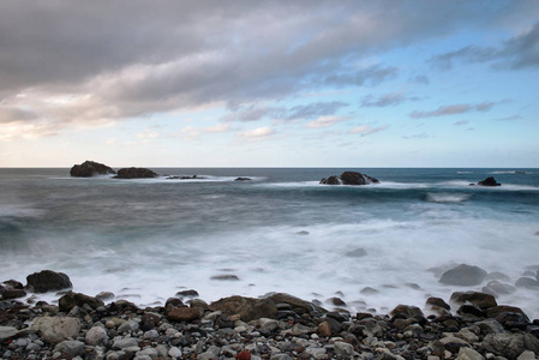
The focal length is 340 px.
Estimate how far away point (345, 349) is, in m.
4.227
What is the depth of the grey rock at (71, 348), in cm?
404.3
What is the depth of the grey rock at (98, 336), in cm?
435.0
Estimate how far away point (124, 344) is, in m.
4.277
